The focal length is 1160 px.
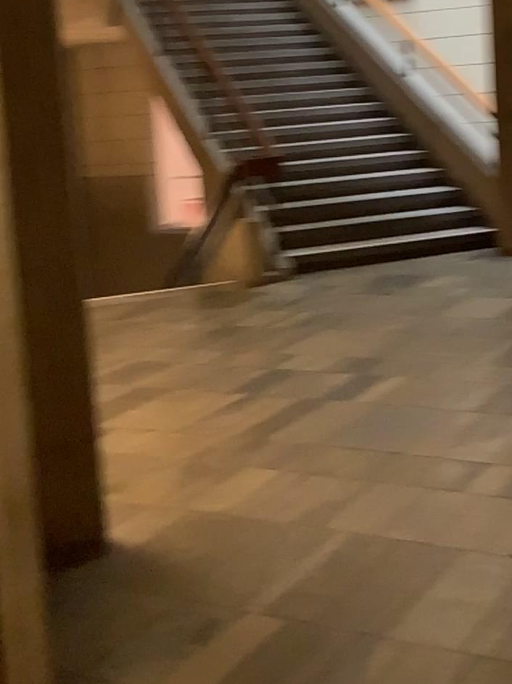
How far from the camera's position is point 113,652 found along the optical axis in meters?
3.18

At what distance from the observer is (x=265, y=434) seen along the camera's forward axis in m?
4.92

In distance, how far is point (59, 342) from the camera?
12.3 ft

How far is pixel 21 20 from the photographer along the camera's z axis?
11.2 feet

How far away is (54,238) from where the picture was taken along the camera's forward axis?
12.1 feet

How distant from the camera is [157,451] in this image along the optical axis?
15.8ft

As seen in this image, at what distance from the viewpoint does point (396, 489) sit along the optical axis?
4.17 meters

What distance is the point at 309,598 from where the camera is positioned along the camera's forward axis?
3399 millimetres

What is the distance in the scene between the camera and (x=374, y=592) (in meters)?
3.39
